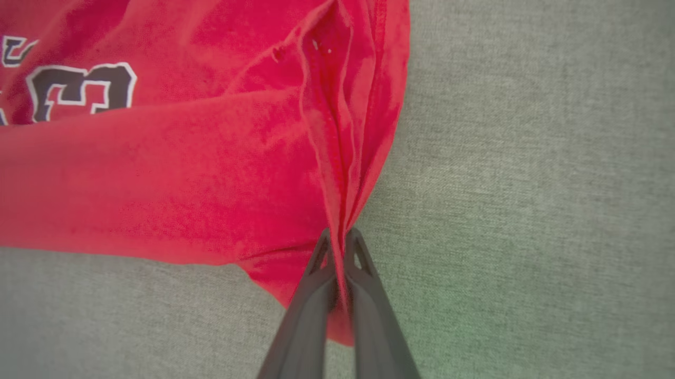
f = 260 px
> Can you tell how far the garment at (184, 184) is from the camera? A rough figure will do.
roughly 13 centimeters
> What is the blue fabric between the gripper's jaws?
The fabric between the jaws is red, not blue, and it looks like part of a garment.
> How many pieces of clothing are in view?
Just one
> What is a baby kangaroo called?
A joey
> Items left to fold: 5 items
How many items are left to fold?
There are 5 items left to fold.
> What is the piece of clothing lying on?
It is lying on a plain greyish surface with a woven look.
